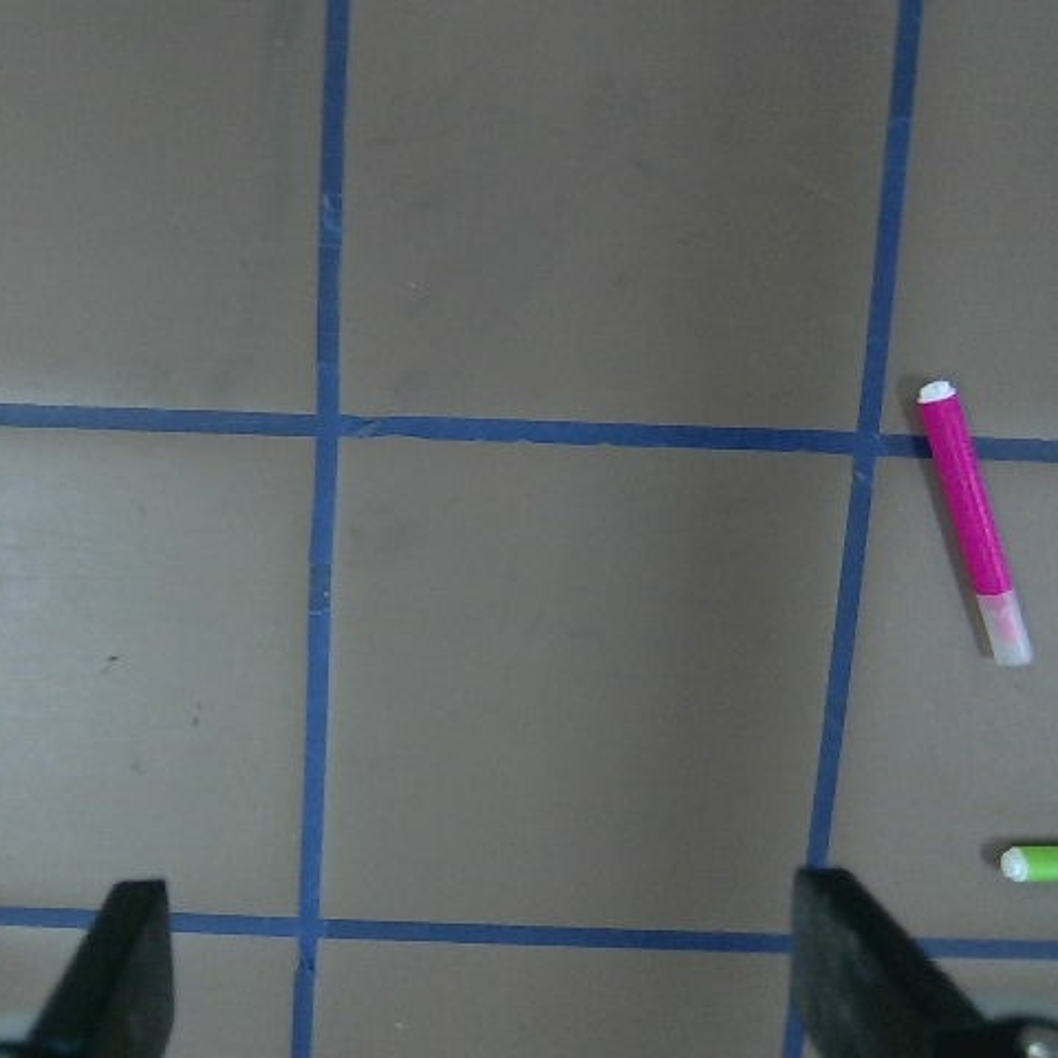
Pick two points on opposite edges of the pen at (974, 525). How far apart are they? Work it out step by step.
Actual size ~ 13.5 cm
Edges: (933, 382), (1015, 663)
Size in pixels = sqrt((1015 - 933)**2 + (663 - 382)**2) = 293 px
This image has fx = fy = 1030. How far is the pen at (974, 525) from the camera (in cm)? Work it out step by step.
Depth = focal length * actual size / size in pixels = 1030 * 13.5 / 293 = 47.5 cm
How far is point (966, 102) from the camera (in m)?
0.43
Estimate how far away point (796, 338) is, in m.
0.44
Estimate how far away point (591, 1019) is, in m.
0.49
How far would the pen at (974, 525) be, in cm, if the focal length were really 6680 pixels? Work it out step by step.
Depth = focal length * actual size / size in pixels = 6680 * 13.5 / 293 = 307.8 cm
